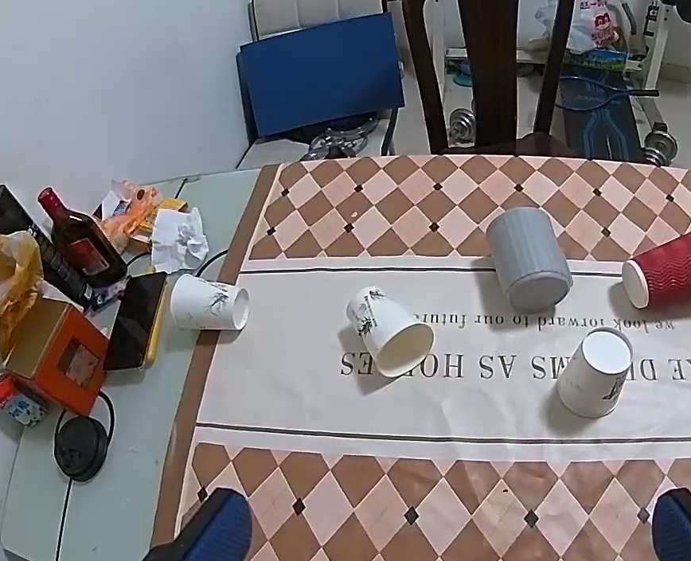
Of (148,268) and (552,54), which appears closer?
(148,268)

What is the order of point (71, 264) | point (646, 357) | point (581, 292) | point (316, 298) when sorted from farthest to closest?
point (71, 264) > point (316, 298) > point (581, 292) > point (646, 357)

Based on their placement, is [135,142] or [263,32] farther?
[263,32]

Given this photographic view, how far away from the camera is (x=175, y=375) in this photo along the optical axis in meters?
0.63

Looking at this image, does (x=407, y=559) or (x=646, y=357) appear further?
(x=646, y=357)

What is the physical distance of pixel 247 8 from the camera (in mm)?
1344

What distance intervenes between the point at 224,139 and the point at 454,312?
99.0 cm

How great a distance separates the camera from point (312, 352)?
0.60 meters

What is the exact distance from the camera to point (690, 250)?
19.08 inches

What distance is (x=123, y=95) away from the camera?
0.88 m

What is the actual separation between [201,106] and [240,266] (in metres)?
0.68

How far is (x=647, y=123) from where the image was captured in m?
1.79

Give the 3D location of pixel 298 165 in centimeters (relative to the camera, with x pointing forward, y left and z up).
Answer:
(84.4, 8.8, 20.3)

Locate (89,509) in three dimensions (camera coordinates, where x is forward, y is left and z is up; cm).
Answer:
(53.8, 36.0, -28.1)

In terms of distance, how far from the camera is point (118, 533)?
511mm

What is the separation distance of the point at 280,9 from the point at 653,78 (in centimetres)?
171.0

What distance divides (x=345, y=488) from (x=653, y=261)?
1.464ft

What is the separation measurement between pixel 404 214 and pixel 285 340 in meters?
0.25

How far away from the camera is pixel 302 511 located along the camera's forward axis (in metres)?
0.48

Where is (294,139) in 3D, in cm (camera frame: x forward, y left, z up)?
(145.0, 16.7, 42.9)

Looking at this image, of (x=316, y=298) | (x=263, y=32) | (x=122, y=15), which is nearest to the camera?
(x=316, y=298)

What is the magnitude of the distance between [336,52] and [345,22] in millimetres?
95

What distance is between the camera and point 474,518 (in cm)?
43.8
